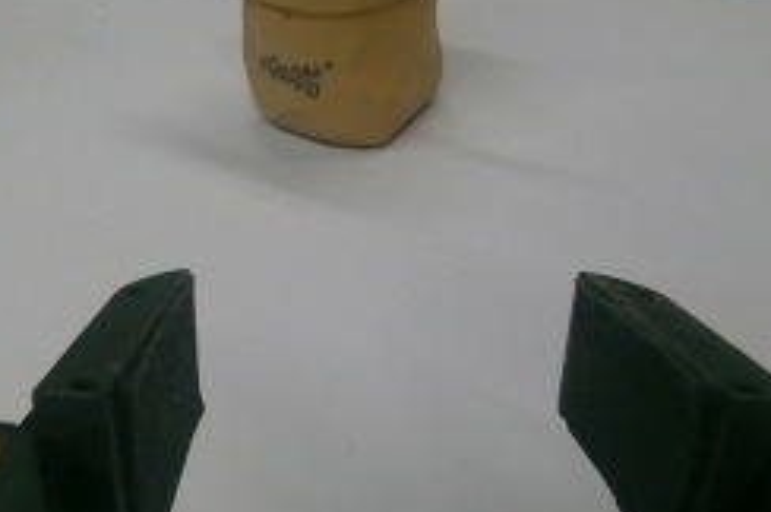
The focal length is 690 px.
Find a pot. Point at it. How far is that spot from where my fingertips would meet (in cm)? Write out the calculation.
Where the fingertips would meet: pixel (381, 346), depth: about 11.2 cm
Pot: pixel (342, 36), depth: about 25.1 cm
Ahead = object depth - fingertip depth = 25.1 - 11.2 = 13.9 cm
Right of the fingertips: about -0.3 cm
Down from the fingertips: about -10.5 cm
Distance = sqrt(ahead^2 + right^2 + down^2) = sqrt(13.9^2 + (-0.3)^2 + (-10.5)^2) = 17.4 cm
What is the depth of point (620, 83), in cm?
29.8
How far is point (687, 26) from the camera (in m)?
0.326
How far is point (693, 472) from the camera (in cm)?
7.5
